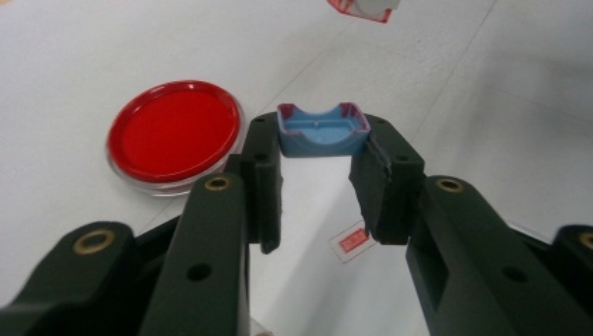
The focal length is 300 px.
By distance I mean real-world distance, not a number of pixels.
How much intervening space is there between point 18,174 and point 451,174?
9.88 inches

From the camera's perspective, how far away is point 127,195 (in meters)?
0.168

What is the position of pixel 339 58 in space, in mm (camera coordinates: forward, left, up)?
(231, -32, 84)

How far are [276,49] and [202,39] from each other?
6.4 cm

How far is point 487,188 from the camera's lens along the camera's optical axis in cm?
16.4

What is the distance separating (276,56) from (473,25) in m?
0.168

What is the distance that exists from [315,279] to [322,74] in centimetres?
14.4

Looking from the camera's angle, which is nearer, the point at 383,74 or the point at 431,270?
the point at 431,270

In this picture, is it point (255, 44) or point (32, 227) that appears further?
point (255, 44)

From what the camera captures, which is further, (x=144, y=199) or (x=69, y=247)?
(x=144, y=199)

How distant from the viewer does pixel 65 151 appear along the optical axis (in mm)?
187

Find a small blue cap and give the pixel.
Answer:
(322, 130)

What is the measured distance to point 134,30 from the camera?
0.261 metres

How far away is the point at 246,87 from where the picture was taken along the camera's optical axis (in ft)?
0.705

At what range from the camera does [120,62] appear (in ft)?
0.775

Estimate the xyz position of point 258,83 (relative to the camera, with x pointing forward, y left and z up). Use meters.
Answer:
(0.217, 0.028, 0.061)

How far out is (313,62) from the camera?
229mm

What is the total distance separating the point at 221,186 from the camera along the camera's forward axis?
77mm
